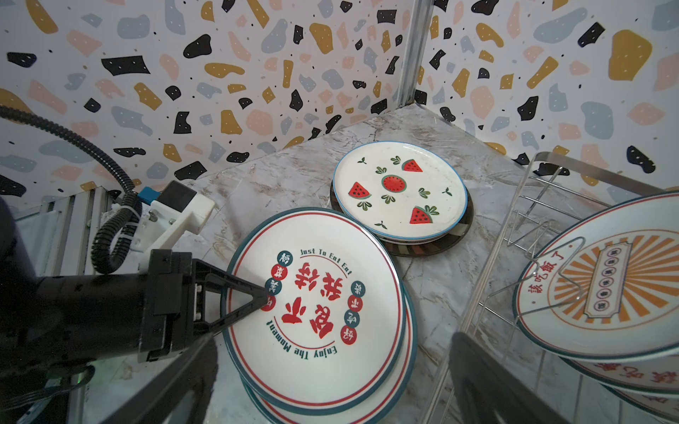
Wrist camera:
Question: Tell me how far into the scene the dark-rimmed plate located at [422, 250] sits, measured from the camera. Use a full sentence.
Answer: In this image, the depth of the dark-rimmed plate located at [422, 250] is roughly 31.7 cm.

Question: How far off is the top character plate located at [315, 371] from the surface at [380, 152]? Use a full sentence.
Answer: The vector from the surface at [380, 152] to the top character plate located at [315, 371] has a length of 33.6 cm.

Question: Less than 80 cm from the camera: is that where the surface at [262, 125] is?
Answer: yes

